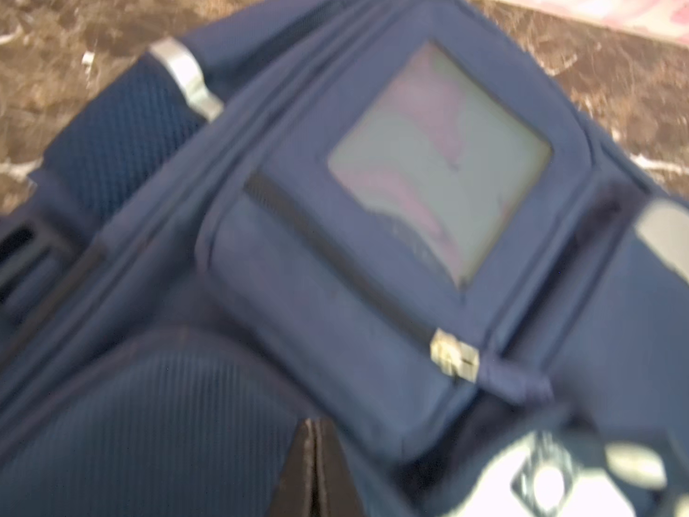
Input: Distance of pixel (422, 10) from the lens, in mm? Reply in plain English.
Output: From the lens, pixel (422, 10) is about 161 millimeters away.
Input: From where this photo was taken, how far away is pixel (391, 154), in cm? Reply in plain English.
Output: Pixel (391, 154) is at a depth of 14.3 centimeters.
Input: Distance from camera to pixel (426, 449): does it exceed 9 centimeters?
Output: Yes.
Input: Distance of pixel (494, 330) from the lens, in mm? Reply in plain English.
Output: Along the camera's viewing axis, pixel (494, 330) is 134 millimeters out.
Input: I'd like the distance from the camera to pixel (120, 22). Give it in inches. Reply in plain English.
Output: From where the picture was taken, pixel (120, 22) is about 6.7 inches away.
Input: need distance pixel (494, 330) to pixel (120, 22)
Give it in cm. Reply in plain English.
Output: The direct distance between pixel (494, 330) and pixel (120, 22) works out to 25.1 centimeters.
